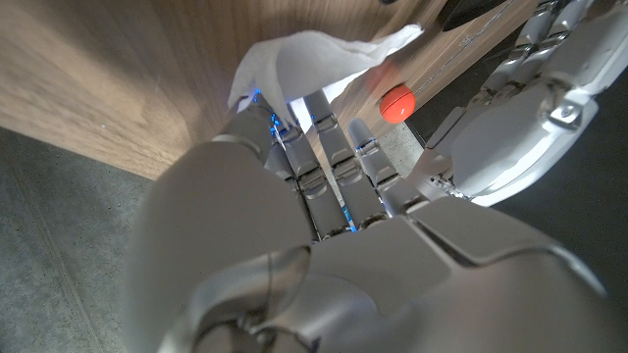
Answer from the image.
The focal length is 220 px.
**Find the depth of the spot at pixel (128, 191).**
Roughly 92.8cm from the viewpoint.

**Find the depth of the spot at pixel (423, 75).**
Roughly 38.0cm from the viewpoint.

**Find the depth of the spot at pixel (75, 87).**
Roughly 7.9cm from the viewpoint.

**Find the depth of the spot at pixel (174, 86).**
Roughly 10.3cm from the viewpoint.

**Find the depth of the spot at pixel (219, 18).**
Roughly 8.6cm from the viewpoint.

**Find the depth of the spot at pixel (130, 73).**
Roughly 8.6cm from the viewpoint.

